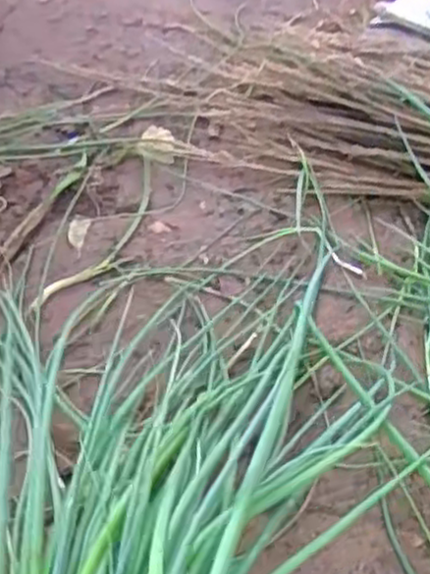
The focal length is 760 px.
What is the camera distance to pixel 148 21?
1.976 feet

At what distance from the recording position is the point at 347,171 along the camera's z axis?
499 millimetres

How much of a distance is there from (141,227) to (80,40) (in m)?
0.185

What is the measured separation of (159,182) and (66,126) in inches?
3.16

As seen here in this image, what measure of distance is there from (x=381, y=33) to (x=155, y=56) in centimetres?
16.4

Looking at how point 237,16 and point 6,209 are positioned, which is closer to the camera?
point 6,209

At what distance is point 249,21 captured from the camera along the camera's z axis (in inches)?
23.08

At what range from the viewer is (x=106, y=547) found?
282 millimetres

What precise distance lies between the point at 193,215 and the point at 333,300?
112 mm

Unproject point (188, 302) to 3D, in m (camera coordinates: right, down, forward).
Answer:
(-0.015, 0.010, 0.464)

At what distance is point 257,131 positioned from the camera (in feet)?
1.723

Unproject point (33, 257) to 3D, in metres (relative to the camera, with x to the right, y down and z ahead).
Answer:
(-0.113, -0.017, 0.499)

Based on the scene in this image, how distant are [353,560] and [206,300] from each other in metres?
0.178

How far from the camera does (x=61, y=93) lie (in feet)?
1.882

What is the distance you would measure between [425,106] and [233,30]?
0.170 metres

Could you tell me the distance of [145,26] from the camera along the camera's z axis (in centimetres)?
59.7

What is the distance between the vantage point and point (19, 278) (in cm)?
49.2

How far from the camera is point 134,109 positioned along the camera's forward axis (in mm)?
556

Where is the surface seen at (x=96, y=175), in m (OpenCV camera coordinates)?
(-0.077, -0.073, 0.523)
